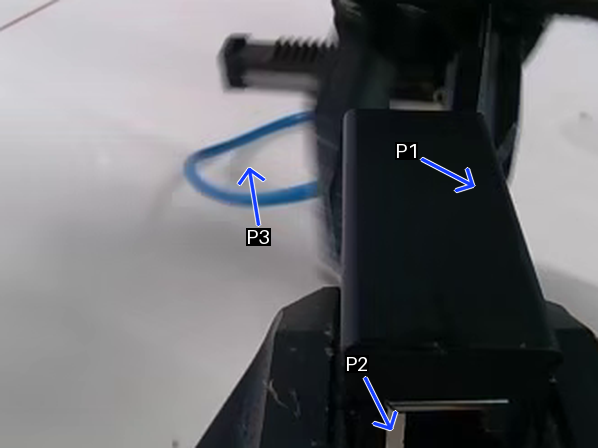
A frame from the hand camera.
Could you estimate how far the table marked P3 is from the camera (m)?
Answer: 0.335 meters
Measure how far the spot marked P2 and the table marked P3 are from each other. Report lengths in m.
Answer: 0.274 meters
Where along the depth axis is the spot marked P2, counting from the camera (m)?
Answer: 0.067 meters
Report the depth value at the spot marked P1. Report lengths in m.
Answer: 0.085 meters
